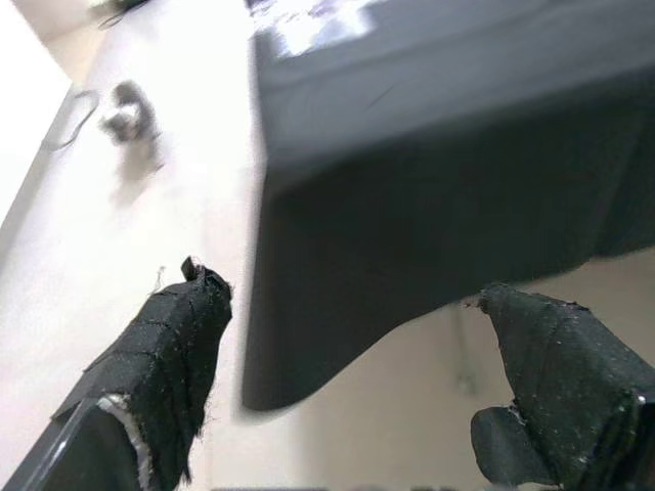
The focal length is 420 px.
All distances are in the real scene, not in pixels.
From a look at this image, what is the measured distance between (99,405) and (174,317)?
0.075 ft

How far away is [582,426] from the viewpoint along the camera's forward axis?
0.07 metres

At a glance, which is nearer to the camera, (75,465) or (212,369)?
(75,465)

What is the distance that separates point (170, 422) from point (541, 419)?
6.8 centimetres

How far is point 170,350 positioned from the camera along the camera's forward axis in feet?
0.24

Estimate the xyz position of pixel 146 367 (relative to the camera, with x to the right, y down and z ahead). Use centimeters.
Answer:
(-2.9, 1.9, 6.5)

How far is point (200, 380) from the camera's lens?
0.273 ft

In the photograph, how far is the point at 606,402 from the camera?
63mm

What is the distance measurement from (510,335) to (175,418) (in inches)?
2.86

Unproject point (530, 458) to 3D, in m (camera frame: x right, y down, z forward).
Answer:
(0.037, 0.040, 0.078)

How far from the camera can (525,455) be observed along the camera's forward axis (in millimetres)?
79

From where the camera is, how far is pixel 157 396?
0.07 meters

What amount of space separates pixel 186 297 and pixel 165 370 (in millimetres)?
19

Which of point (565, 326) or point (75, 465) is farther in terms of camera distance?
point (565, 326)

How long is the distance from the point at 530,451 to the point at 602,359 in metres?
0.03

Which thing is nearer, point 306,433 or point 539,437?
point 539,437

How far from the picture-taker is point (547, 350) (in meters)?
0.08

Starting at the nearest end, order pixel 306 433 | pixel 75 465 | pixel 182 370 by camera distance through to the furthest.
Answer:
pixel 75 465 < pixel 182 370 < pixel 306 433

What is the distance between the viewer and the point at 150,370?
0.07m

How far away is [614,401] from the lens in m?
0.06

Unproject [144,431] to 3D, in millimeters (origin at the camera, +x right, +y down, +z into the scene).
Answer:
(-30, 29, 65)

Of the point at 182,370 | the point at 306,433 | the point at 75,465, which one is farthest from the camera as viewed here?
the point at 306,433
